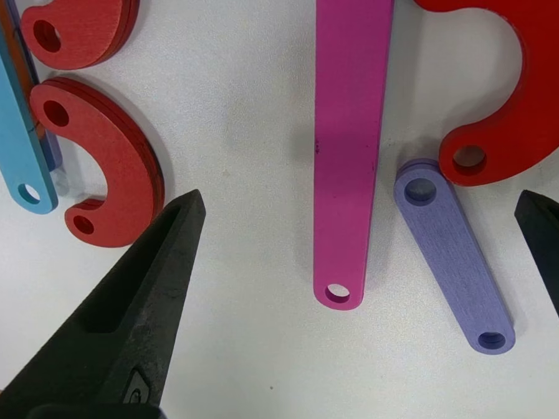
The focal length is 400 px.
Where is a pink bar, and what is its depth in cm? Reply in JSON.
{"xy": [346, 150], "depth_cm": 12.4}
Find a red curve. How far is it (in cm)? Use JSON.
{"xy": [537, 93], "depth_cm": 10.7}
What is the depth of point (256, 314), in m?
0.191
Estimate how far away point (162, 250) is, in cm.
9.7
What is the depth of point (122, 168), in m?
0.152
